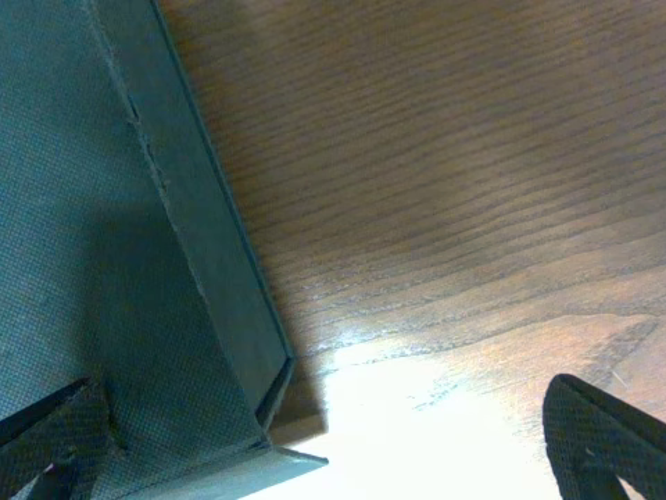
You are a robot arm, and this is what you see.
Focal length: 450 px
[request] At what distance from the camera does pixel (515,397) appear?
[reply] Looks like 17.6cm.
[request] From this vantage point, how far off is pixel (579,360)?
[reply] Somewhere near 17.6cm.
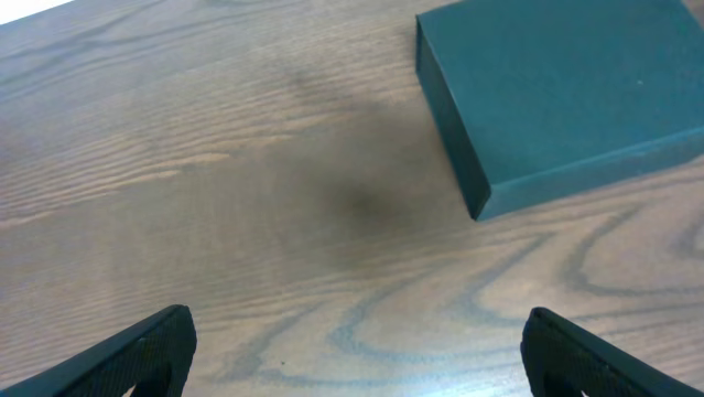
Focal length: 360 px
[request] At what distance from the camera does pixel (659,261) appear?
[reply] Looks like 29.9cm.
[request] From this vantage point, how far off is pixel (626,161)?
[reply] Somewhere near 27.0cm.
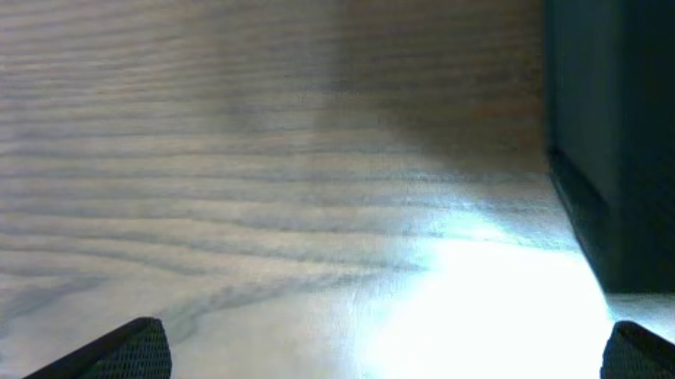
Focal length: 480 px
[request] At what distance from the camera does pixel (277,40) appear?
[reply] Looks like 14.2cm.
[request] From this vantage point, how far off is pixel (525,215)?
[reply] Somewhere near 12.8cm.
